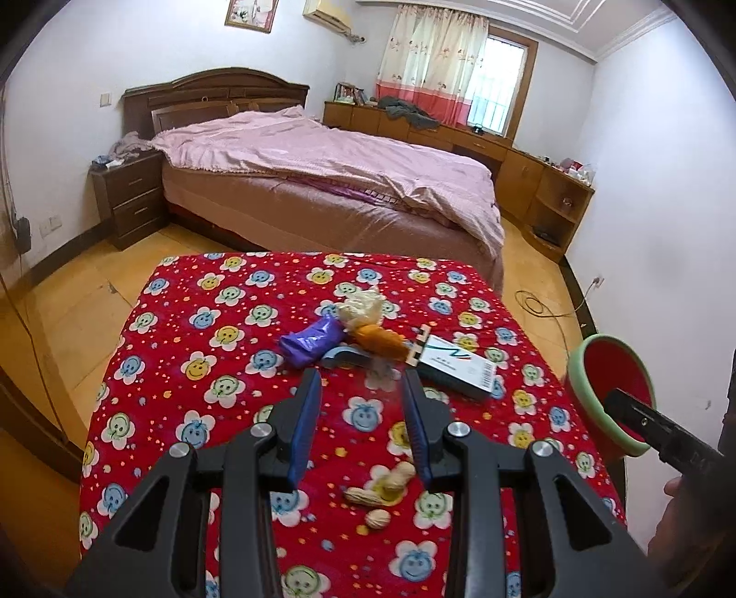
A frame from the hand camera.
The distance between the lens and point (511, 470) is 0.063 metres.
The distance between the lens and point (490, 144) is 2.530 metres.
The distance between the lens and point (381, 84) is 2.787 metres.
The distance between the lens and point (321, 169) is 1.048 metres.
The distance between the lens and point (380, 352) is 0.280 metres.
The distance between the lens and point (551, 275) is 1.954 metres.
